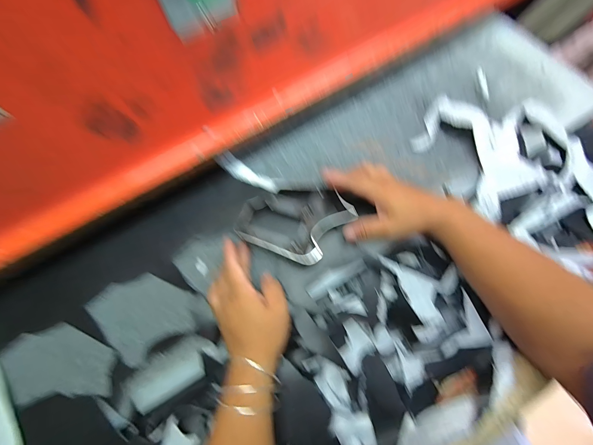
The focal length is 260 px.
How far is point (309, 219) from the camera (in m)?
0.342
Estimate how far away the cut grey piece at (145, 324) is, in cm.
34.2
